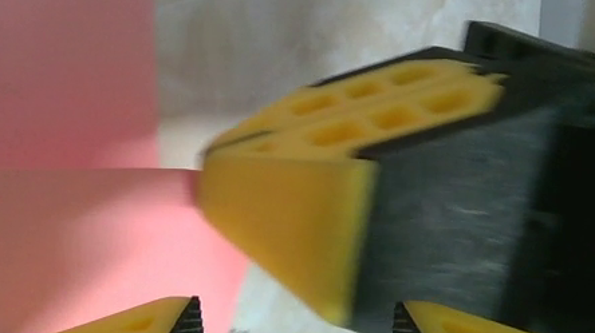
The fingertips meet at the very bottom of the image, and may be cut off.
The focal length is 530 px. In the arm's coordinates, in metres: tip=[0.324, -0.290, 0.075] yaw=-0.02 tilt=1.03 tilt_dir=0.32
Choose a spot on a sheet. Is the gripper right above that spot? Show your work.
Sheet: at (8, 8)
Going straight down, the gripper lands at: (87, 251)
Offset right in the picture ≈ -0.015 m
Offset up in the picture ≈ 0.057 m
Picture right, in the arm's axes = (cos(yaw), sin(yaw)) = (cos(-0.02), sin(-0.02)) = (1.000, -0.020)
Picture up, in the arm's axes = (-sin(yaw), cos(yaw)) = (0.020, 1.000)
Move = offset right * picture right + offset up * picture up = -0.015 * (1.000, -0.020) + 0.057 * (0.020, 1.000) = (-0.014, 0.057) m
Goal = tip + move = (0.324, -0.290) + (-0.014, 0.057) = (0.310, -0.233) m
Length of the move = sqrt((-0.014)^2 + 0.057^2) = 0.059 m
Lined up (within 0.02 m)? 0.059 >= 0.02, so no
